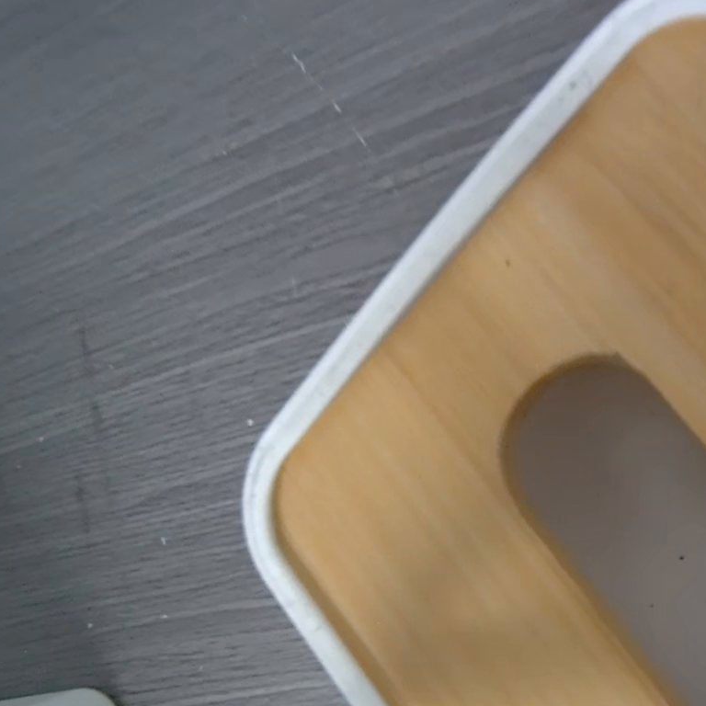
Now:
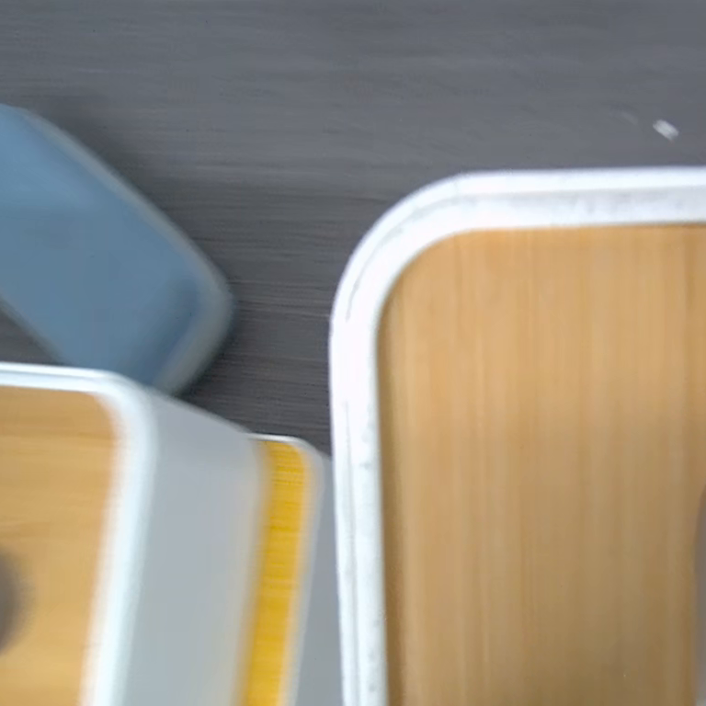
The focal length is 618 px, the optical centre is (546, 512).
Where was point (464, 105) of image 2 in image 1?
[22, 70]
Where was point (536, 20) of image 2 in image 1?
out of view
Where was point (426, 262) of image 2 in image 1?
moved
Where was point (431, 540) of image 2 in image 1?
moved
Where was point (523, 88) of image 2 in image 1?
[84, 2]
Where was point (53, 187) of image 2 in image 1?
out of view
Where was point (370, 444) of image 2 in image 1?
moved
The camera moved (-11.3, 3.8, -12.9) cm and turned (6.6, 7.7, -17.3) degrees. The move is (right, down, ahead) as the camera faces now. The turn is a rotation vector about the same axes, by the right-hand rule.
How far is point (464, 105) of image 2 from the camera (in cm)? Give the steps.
Same point in image 1: (22, 70)
Lens distortion: small, but non-square pixels can throw off triangulation
Depth ~ 33.0 cm
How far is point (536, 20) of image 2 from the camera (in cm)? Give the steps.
Same point in image 1: out of view, so can't triangulate
Depth ~ 32.9 cm
